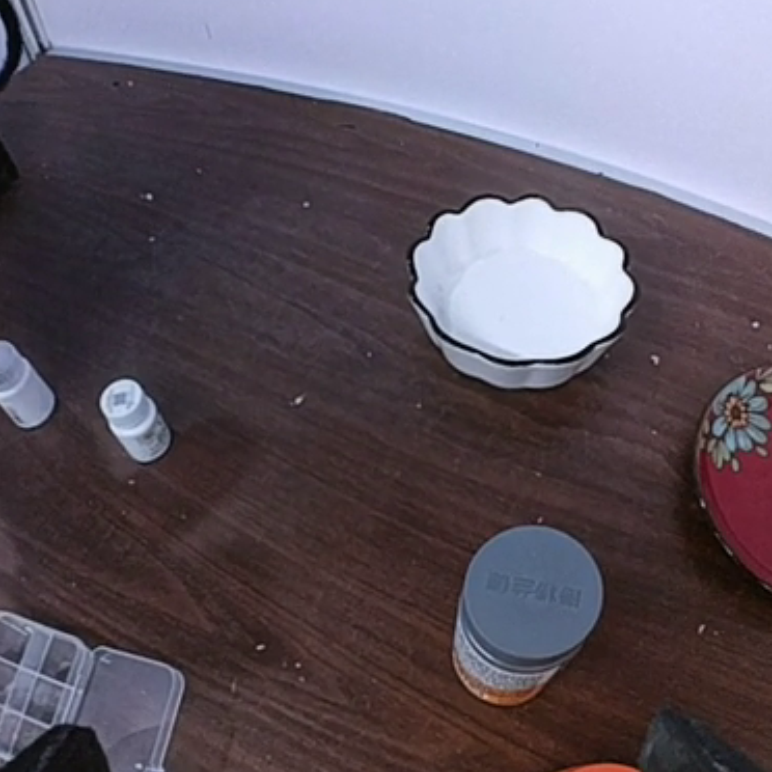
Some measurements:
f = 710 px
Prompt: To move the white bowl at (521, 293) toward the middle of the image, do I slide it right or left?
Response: left

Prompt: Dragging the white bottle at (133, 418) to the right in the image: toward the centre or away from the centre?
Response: toward the centre

